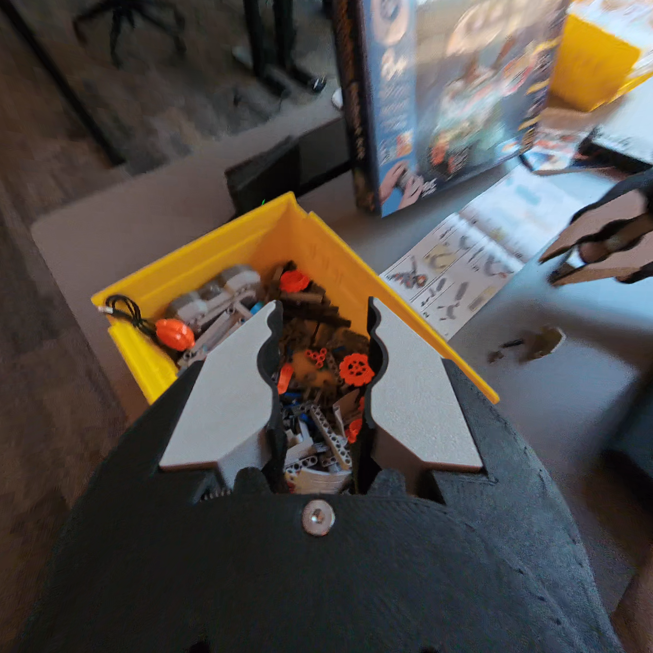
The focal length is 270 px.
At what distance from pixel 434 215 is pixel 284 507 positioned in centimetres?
46.1

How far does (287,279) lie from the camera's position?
1.142 ft

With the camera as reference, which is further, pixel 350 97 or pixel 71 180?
pixel 71 180

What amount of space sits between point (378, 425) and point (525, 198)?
0.543 metres

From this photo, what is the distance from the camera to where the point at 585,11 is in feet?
1.743

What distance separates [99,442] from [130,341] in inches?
37.94

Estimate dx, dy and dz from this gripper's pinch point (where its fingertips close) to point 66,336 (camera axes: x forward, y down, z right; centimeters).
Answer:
(88.4, 5.4, -98.2)

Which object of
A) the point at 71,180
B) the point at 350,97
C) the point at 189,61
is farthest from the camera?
the point at 189,61

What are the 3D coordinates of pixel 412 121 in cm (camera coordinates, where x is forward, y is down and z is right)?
(33.0, -24.7, 10.4)

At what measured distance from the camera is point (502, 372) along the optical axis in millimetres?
336

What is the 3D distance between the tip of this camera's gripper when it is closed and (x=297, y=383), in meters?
0.164

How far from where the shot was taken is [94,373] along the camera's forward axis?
991mm

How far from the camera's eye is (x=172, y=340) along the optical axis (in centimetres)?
26.1

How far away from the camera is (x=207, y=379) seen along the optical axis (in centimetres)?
8.6

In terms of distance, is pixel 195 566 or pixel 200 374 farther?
pixel 200 374

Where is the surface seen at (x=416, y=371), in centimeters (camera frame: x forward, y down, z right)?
(8.8, 1.5, 2.9)

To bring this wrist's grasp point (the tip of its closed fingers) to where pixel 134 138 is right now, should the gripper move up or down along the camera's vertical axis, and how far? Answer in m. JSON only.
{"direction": "up", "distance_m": 0.975}

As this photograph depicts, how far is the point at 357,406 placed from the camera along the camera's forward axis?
0.297m

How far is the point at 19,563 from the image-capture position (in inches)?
30.86

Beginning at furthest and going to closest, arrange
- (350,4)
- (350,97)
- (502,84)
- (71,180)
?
(71,180), (502,84), (350,97), (350,4)

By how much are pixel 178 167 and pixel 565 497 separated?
667 millimetres

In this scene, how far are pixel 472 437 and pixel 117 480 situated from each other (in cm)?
8.2

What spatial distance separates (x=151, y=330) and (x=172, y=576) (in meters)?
0.269

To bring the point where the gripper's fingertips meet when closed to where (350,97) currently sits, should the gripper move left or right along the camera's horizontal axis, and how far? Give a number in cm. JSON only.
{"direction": "right", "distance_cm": 2.8}

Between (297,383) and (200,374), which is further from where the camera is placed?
(297,383)

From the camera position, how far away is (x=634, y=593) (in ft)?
0.853

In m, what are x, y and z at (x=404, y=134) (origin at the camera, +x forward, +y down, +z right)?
(0.334, -0.234, 0.095)
